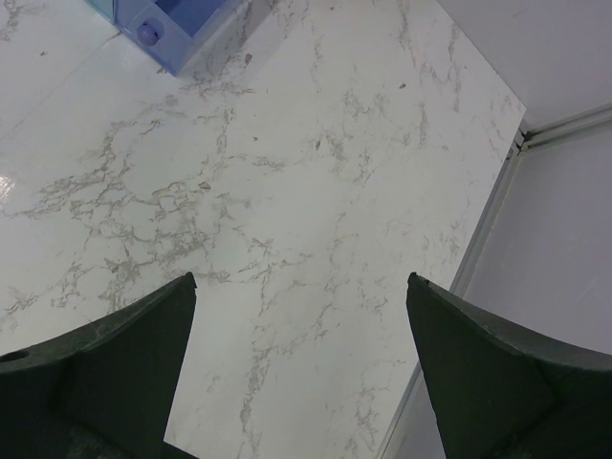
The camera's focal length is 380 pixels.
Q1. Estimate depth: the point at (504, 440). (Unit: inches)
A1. ~3in

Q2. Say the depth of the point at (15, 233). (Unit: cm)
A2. ~32cm

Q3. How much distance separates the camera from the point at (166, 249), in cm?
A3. ~37cm

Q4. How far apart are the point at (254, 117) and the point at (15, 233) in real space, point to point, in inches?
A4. ~10in

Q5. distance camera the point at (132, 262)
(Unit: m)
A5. ~0.36m

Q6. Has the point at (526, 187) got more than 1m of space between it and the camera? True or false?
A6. false

